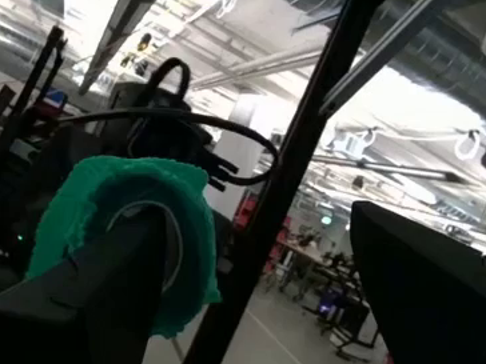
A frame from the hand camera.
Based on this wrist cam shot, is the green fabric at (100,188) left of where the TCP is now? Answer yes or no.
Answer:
yes
